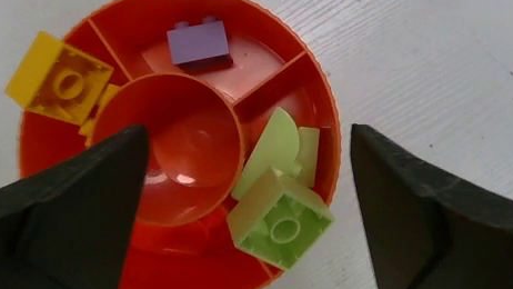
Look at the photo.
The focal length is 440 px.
| fingertip distance (the small purple plastic brick @ (199, 46)) | 3.9 in. |
